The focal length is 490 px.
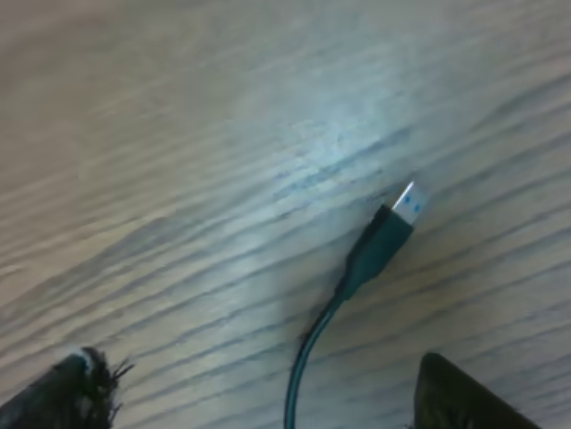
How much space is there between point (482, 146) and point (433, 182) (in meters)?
0.022

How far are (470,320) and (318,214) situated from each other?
0.226 ft

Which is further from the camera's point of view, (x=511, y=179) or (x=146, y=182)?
(x=146, y=182)

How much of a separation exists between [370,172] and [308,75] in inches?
1.82

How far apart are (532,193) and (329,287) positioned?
83mm

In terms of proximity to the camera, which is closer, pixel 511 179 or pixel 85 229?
pixel 511 179

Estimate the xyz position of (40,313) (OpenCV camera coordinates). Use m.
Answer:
(-0.110, 0.044, 0.217)

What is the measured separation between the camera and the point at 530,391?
0.183 meters

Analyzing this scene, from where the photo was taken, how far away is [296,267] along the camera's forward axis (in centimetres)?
19.7

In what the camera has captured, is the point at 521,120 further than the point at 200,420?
No

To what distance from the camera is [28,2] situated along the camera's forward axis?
0.218 meters

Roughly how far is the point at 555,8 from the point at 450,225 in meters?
0.089

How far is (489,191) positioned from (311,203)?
0.067 m

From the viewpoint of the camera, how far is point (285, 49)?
19.8 cm

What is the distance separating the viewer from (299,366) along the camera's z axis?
195 millimetres

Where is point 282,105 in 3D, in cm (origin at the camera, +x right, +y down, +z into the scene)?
(-0.1, -4.4, 19.8)

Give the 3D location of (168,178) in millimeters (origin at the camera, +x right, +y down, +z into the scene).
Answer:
(-49, -15, 206)

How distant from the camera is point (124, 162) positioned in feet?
0.688

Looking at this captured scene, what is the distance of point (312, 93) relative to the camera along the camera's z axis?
0.643 feet

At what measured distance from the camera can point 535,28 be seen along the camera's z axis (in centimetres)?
18.2

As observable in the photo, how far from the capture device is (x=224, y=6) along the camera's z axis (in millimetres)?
202
